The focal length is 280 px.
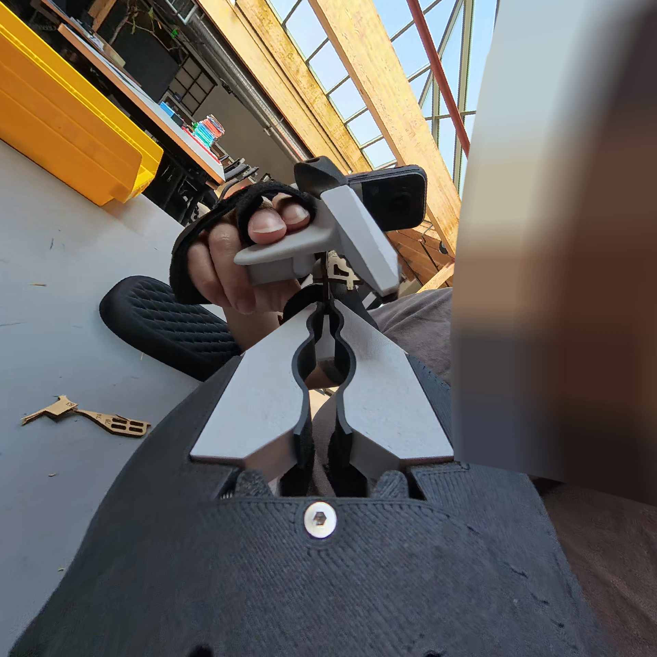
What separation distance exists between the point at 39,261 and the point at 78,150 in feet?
0.711

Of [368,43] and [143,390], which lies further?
[368,43]

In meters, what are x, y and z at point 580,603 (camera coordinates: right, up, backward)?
(0.041, -0.044, -0.044)

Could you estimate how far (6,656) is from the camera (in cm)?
10.0

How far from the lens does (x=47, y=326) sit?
20.5 cm

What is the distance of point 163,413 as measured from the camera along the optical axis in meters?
0.227

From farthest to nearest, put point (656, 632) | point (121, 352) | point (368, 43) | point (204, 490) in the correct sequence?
point (368, 43)
point (121, 352)
point (656, 632)
point (204, 490)

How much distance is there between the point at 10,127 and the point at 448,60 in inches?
266.45

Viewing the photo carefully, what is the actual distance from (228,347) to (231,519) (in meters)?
0.318

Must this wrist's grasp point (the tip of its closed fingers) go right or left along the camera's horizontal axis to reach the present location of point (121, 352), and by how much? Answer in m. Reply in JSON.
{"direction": "left", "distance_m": 0.180}

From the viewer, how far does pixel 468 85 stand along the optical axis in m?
4.860

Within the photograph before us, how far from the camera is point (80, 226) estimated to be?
331 millimetres

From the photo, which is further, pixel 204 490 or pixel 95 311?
pixel 95 311

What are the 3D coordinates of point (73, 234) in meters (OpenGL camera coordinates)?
(-0.284, 0.104, -0.307)

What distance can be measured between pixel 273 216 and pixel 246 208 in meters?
0.022

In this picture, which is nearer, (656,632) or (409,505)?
(409,505)

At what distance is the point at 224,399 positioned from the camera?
80mm

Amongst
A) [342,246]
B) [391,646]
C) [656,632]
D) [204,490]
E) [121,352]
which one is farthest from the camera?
[121,352]

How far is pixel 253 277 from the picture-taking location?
186 millimetres

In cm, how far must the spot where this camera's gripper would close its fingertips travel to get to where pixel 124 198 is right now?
42.3

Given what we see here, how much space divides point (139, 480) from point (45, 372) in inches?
7.39

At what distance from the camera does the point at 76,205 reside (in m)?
0.355

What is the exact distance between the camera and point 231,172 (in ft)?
6.291

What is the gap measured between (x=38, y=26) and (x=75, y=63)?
322.9 cm

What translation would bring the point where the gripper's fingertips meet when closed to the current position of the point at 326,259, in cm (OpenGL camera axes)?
(-0.1, 2.7, -1.3)

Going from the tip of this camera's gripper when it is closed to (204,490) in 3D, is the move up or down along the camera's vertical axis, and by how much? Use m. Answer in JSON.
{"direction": "down", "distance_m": 0.049}

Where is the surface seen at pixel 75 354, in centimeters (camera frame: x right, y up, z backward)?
(-18.9, -1.9, -20.6)
